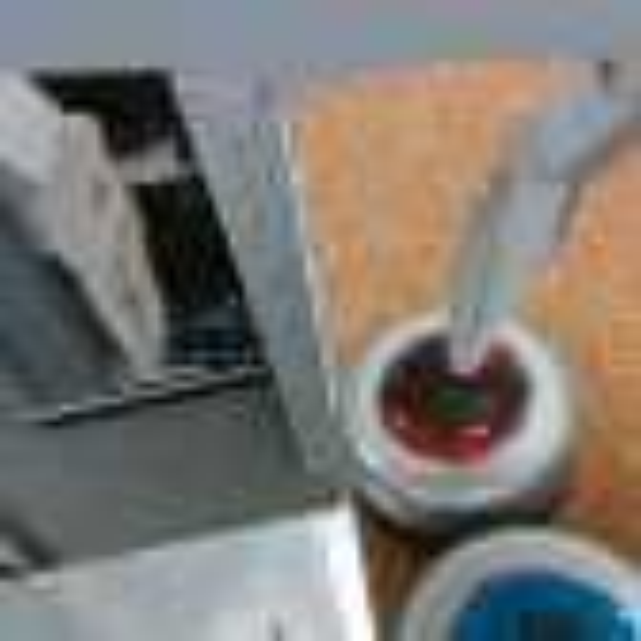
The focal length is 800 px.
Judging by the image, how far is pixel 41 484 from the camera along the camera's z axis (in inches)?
69.88

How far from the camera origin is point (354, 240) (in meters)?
0.319

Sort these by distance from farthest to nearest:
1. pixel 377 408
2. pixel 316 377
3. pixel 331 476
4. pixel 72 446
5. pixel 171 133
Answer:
pixel 72 446, pixel 331 476, pixel 171 133, pixel 316 377, pixel 377 408

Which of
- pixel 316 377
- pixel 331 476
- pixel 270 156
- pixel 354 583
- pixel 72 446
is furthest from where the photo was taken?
pixel 72 446

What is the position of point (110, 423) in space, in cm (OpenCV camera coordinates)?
(-49.7, 23.4, 184.1)

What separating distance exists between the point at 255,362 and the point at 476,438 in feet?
5.045

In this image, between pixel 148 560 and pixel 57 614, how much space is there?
0.085 m

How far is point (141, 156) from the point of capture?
151.7cm

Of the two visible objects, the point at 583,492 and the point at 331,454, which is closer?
the point at 583,492

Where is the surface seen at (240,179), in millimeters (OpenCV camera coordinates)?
(-116, -188, 1062)

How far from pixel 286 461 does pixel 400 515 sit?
1505mm

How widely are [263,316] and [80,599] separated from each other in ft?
2.070

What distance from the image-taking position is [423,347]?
0.232 metres

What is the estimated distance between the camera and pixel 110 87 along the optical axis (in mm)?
1462

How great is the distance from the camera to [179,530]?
64.88 inches

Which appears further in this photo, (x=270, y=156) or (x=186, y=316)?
(x=186, y=316)

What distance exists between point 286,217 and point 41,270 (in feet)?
2.103

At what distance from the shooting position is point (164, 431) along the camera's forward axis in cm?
180.5

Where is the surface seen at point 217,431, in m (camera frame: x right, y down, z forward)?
(-0.245, 0.243, 1.779)

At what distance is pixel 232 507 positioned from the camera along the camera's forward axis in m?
1.660

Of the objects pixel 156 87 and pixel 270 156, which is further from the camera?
pixel 156 87

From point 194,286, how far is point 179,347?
148 millimetres

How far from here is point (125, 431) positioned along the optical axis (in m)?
1.821
